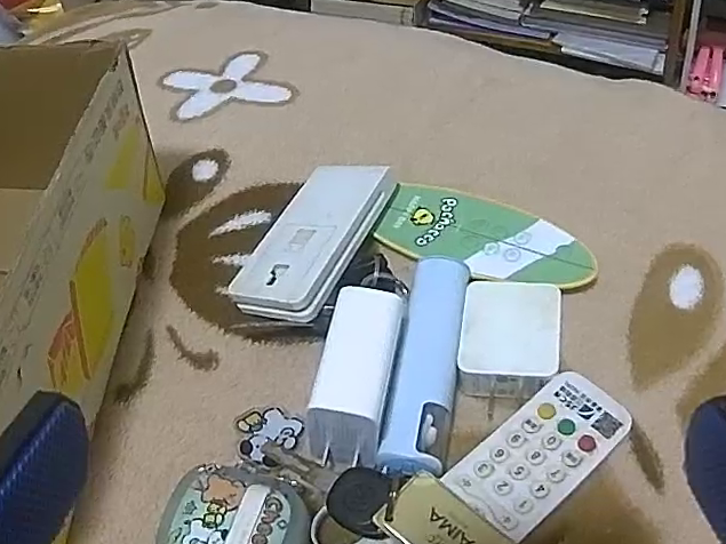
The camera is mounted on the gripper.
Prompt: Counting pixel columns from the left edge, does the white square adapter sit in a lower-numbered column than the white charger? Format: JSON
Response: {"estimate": "no"}

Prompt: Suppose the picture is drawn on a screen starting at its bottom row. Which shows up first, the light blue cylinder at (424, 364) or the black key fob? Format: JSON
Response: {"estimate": "the black key fob"}

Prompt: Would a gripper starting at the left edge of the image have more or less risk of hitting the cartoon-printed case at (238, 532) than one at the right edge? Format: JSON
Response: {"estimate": "more"}

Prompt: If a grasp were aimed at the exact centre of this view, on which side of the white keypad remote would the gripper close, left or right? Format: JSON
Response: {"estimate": "left"}

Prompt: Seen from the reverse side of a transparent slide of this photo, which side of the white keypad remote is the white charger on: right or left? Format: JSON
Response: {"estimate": "right"}

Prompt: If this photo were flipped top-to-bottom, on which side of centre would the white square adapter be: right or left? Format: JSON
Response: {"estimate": "right"}

